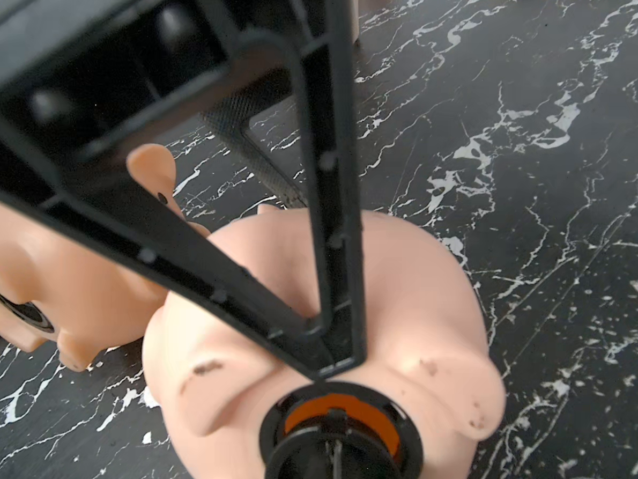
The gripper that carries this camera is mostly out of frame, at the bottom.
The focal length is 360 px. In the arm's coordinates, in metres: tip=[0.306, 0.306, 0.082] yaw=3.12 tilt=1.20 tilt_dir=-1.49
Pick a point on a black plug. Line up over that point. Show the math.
Black plug: at (274, 460)
Going straight down, the gripper lands at: (338, 462)
Offset right in the image ≈ -0.011 m
Offset up in the image ≈ -0.003 m
Image right, in the arm's axes = (cos(yaw), sin(yaw)) = (cos(3.12), sin(3.12)) = (-1.000, 0.022)
Image up, in the arm's axes = (-sin(yaw), cos(yaw)) = (-0.022, -1.000)
Move = offset right × image right + offset up × image up = -0.011 × (-1.000, 0.022) + (-0.003) × (-0.022, -1.000) = (0.011, 0.003) m
Target = tip + move = (0.306, 0.306) + (0.011, 0.003) = (0.317, 0.309) m
Length of the move = √(0.011² + 0.003²) = 0.011 m
Lined up already (within 0.02 m)? 0.011 < 0.02, so yes
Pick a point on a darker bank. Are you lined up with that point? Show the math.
Darker bank: at (20, 259)
Going straight down, the gripper lands at: (338, 462)
Offset right in the image ≈ -0.148 m
Offset up in the image ≈ 0.083 m
Image right, in the arm's axes = (cos(yaw), sin(yaw)) = (cos(3.12), sin(3.12)) = (-1.000, 0.022)
Image up, in the arm's axes = (-sin(yaw), cos(yaw)) = (-0.022, -1.000)
Move = offset right × image right + offset up × image up = -0.148 × (-1.000, 0.022) + 0.083 × (-0.022, -1.000) = (0.146, -0.086) m
Target = tip + move = (0.306, 0.306) + (0.146, -0.086) = (0.452, 0.220) m
Length of the move = √(0.146² + (-0.086)²) = 0.169 m
Lined up (within 0.02 m)? 0.169 ≥ 0.02, so no
